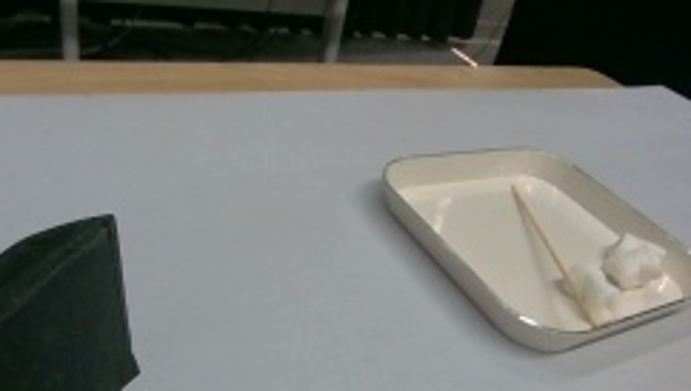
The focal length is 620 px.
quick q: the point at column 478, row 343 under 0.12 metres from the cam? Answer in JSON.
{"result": false}
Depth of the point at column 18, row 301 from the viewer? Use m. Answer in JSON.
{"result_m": 0.066}
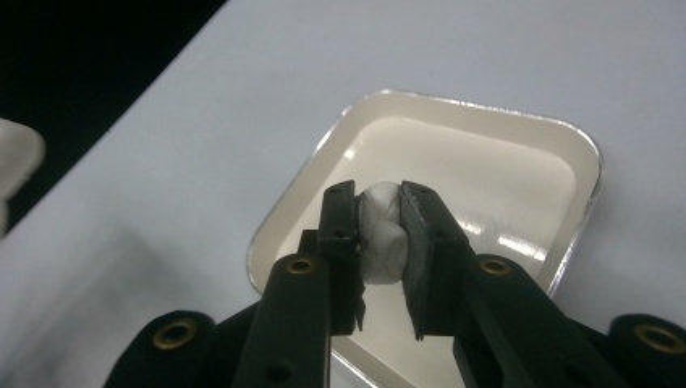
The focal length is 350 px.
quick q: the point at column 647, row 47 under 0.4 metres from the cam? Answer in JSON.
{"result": true}
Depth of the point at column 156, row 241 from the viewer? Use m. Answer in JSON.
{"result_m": 0.277}
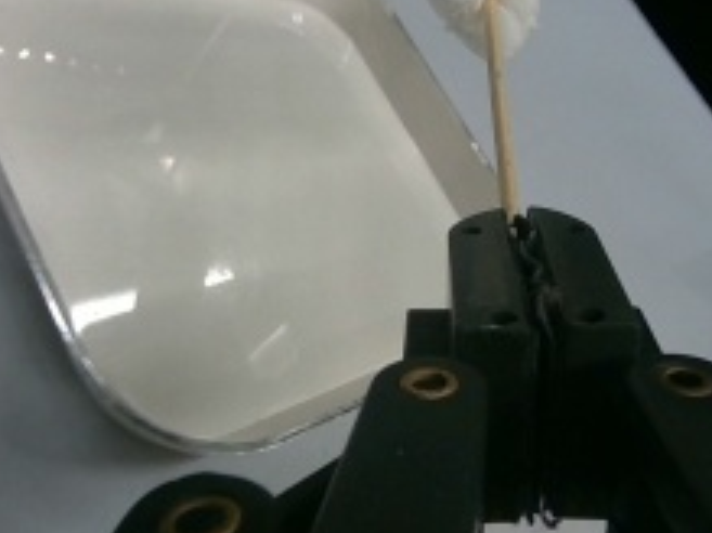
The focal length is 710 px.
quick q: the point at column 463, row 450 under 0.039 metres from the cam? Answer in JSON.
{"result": false}
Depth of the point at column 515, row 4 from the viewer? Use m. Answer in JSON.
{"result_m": 0.148}
